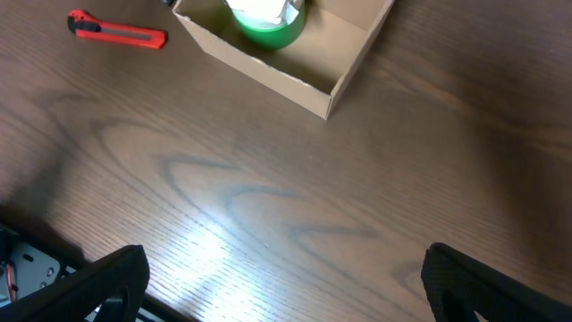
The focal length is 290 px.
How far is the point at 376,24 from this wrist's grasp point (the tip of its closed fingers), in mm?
262

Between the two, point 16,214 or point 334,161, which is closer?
point 334,161

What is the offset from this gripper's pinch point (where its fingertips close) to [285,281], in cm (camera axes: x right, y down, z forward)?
(0.3, 11.7, 26.7)

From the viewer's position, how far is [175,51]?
0.398m

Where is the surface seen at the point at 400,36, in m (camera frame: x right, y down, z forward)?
(0.153, -0.161, 0.375)

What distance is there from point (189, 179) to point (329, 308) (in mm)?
240

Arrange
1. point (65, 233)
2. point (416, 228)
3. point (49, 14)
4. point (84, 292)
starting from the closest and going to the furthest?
point (84, 292) < point (416, 228) < point (65, 233) < point (49, 14)

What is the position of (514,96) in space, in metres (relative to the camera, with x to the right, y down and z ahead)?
(0.288, -0.079, 0.358)

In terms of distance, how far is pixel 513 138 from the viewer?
0.354 meters

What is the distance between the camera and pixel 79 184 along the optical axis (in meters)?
0.394

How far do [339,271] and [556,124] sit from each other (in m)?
0.320

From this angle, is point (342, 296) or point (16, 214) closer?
point (342, 296)

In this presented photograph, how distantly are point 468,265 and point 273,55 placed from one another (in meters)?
0.359

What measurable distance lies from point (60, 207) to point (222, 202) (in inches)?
8.95

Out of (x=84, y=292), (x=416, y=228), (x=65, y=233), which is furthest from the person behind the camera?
(x=65, y=233)

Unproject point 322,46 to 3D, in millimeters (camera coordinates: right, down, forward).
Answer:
(51, -148, 381)

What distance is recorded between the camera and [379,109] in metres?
0.370

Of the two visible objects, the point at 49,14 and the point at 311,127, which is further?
the point at 49,14

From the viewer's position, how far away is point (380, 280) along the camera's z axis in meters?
0.353

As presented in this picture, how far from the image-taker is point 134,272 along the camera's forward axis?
0.089 m

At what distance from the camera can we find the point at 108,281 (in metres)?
0.076

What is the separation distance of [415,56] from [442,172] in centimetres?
15.1

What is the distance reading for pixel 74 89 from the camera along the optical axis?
1.330 ft

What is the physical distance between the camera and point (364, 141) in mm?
368

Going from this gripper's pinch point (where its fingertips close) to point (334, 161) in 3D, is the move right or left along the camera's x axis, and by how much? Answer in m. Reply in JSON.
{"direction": "right", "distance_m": 0.065}

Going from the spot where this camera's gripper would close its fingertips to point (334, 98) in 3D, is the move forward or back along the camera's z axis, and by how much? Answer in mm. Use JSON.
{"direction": "forward", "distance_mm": 206}

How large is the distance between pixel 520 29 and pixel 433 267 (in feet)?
1.391
